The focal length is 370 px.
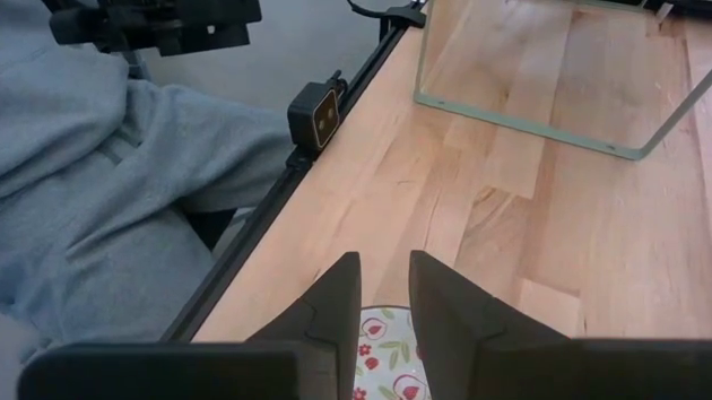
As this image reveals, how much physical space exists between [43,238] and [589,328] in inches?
24.27

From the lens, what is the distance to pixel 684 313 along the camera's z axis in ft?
0.867

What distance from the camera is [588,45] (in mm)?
473

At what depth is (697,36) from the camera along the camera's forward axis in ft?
1.576

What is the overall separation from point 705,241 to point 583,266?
0.357ft

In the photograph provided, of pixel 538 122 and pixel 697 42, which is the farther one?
pixel 697 42

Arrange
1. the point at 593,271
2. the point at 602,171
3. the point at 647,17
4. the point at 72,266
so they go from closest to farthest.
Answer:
the point at 593,271 → the point at 602,171 → the point at 72,266 → the point at 647,17

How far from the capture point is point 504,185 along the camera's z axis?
1.101ft

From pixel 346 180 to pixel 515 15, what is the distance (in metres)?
0.382

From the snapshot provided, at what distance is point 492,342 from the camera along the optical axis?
0.059m

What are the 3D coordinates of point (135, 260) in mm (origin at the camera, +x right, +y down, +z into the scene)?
(-305, 84, 499)

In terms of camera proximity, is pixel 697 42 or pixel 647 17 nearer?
pixel 697 42

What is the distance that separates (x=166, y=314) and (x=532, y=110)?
519 millimetres

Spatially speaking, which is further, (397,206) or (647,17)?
(647,17)

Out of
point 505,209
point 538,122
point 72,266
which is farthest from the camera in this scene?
point 72,266

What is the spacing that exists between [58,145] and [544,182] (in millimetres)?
635

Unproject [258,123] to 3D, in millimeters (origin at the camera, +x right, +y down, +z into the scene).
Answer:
(-178, -139, 667)

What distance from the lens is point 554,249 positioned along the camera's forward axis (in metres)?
0.296

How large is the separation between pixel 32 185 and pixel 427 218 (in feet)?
1.817

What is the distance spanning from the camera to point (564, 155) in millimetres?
358

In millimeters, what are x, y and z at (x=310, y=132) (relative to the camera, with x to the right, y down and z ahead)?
(-41, -60, 331)

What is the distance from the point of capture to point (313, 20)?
221.4 centimetres

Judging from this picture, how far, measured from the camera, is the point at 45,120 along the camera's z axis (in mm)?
517
